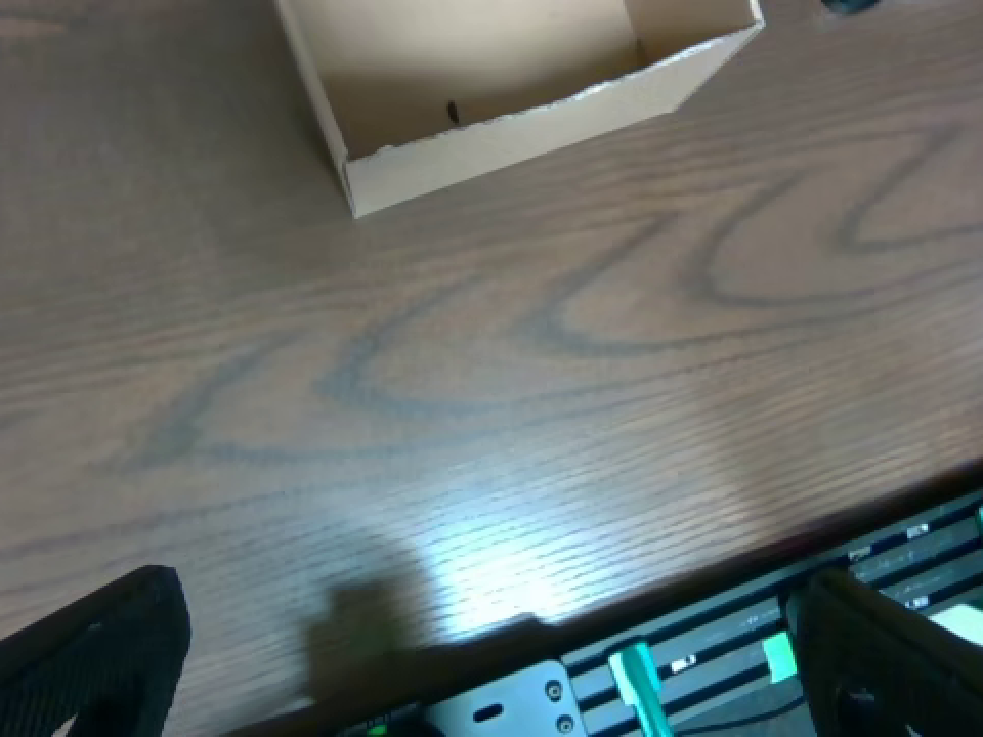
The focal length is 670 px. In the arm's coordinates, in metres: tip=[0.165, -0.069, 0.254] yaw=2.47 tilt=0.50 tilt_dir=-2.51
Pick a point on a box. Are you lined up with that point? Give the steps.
Box: pixel (461, 84)
Spot straight below the gripper: (410, 446)
Error right in the picture ≈ 0.025 m
Error up in the picture ≈ 0.197 m
Picture right, in the arm's axes = (cos(yaw), sin(yaw)) = (cos(2.47), sin(2.47)) = (-0.783, 0.622)
Picture up, in the arm's axes = (-sin(yaw), cos(yaw)) = (-0.622, -0.783)
Move = error right × picture right + error up × picture up = 0.025 × (-0.783, 0.622) + 0.197 × (-0.622, -0.783) = (-0.142, -0.139) m
New position = tip + move = (0.165, -0.069) + (-0.142, -0.139) = (0.023, -0.208) m
Distance to move = √((-0.142)² + (-0.139)²) = 0.199 m
Lined up (within 0.02 m)? 0.199 ≥ 0.02, so no
